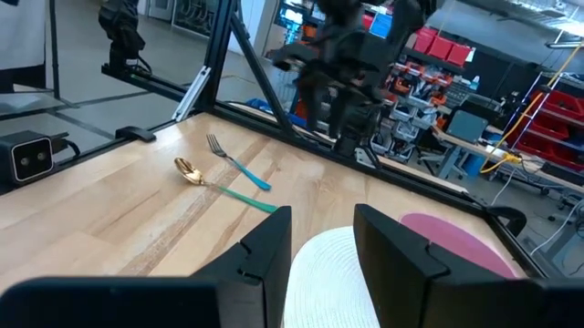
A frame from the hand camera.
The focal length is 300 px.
How much distance separates the camera from the spot at (22, 47) in feet?

It's about 7.2 ft away.

Depth estimate for the spot at (411, 290), please. I need it in feet.

0.2 ft.

Along the camera's depth axis, how much farther is the spot at (409, 102) than the spot at (108, 186) in feet?

My estimate is 5.8 ft.

